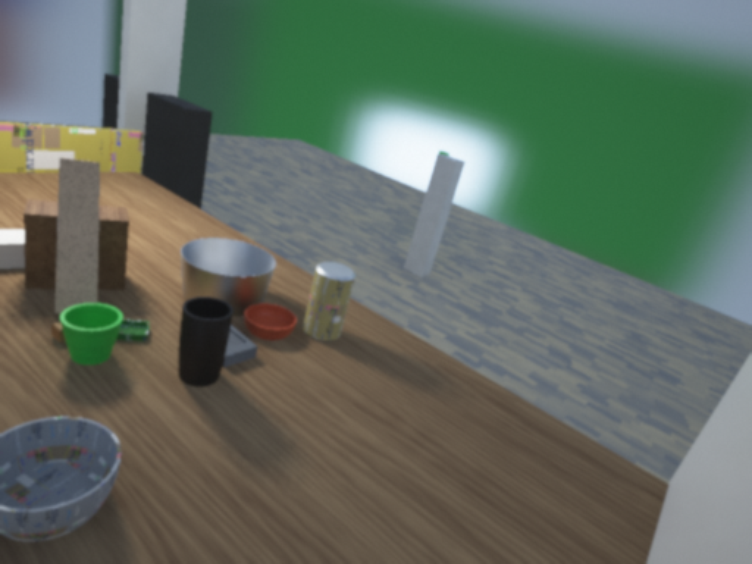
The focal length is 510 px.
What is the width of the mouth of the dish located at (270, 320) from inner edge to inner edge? 80 millimetres
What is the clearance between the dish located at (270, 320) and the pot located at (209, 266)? 8 millimetres
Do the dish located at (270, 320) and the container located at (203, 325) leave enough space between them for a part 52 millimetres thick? yes
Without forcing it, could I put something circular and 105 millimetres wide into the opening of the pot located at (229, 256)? yes
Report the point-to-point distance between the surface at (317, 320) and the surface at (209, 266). 257 millimetres
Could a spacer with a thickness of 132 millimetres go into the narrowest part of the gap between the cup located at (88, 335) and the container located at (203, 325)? no
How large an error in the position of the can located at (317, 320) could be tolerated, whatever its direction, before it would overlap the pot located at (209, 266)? 77 millimetres
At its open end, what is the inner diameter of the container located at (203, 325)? 56 millimetres
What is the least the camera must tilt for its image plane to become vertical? 22°
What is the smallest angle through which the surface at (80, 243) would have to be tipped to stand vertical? 33°
